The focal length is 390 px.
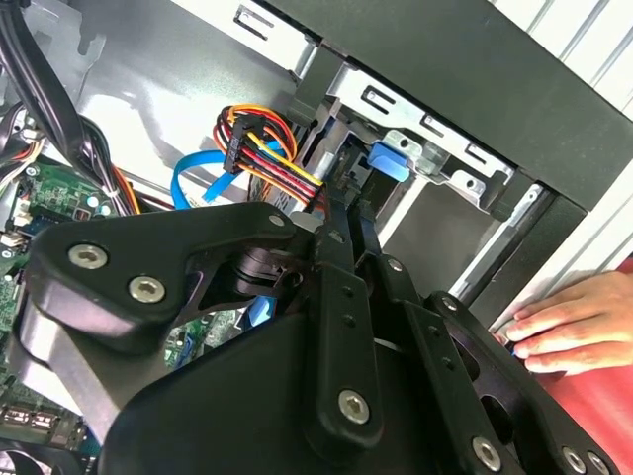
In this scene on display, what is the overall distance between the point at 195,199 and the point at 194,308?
0.548 feet

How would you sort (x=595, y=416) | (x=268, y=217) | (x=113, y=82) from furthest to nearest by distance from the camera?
(x=595, y=416) → (x=113, y=82) → (x=268, y=217)

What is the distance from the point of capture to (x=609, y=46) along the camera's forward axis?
0.313 m

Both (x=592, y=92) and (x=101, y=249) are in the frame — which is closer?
(x=101, y=249)

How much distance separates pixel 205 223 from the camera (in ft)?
0.317

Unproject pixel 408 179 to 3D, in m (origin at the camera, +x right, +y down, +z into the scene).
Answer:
(0.040, -0.024, 0.167)

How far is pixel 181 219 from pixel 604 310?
0.439m

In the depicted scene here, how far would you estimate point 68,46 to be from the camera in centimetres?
20.6

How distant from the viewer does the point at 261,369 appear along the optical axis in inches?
2.87

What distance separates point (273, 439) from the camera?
0.203 feet

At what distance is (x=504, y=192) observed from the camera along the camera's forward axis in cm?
15.9

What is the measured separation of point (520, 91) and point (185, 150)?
23.7 centimetres

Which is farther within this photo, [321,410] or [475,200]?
[475,200]

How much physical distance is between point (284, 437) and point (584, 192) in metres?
0.157

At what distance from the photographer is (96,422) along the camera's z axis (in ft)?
0.214

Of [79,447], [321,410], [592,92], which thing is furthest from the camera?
[79,447]

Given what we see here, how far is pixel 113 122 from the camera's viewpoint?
0.282 m

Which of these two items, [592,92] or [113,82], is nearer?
[592,92]

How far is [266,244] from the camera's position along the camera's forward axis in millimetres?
109

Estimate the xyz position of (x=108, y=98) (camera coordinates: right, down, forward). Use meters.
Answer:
(-0.146, -0.096, 0.275)

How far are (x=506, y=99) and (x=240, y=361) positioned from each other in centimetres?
12.5

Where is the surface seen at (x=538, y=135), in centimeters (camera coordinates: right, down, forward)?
(8.3, -3.7, 14.4)

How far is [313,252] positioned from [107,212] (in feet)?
0.750
